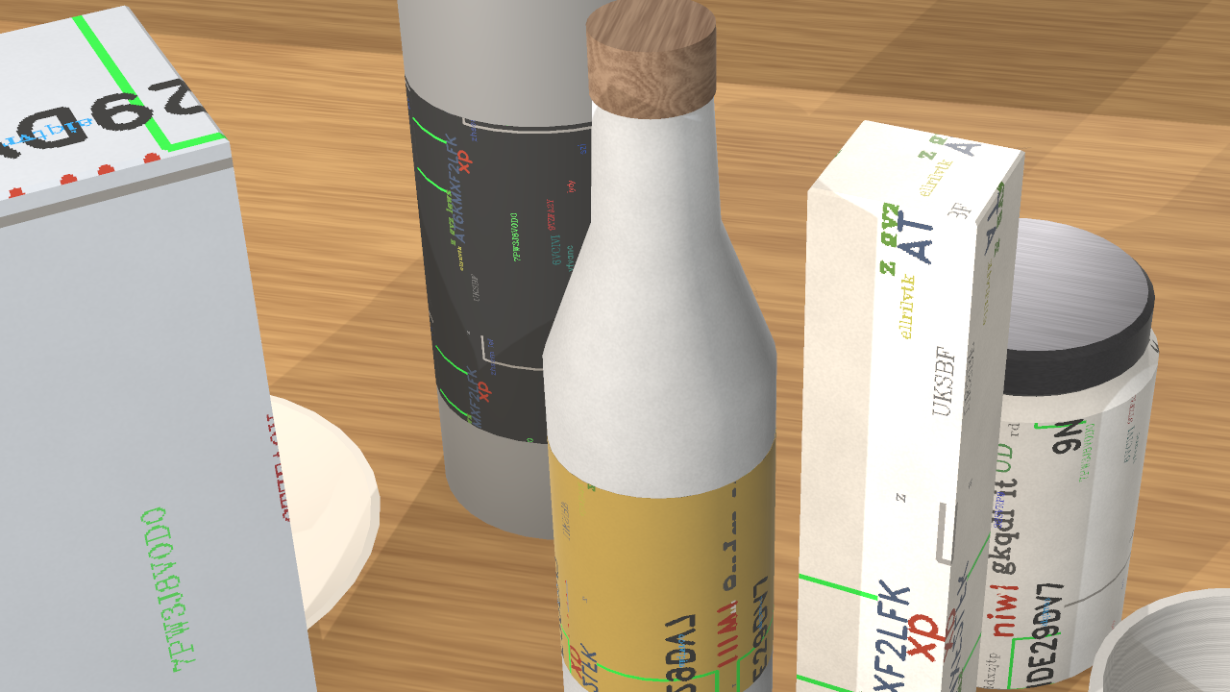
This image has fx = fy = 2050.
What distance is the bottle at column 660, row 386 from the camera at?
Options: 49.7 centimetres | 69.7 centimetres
49.7 centimetres
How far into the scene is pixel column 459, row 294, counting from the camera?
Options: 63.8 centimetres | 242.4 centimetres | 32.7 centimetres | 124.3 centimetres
63.8 centimetres
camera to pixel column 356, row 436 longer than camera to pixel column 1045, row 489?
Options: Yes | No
Yes
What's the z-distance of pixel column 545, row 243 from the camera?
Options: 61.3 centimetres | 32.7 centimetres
61.3 centimetres
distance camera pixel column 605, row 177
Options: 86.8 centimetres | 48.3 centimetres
48.3 centimetres
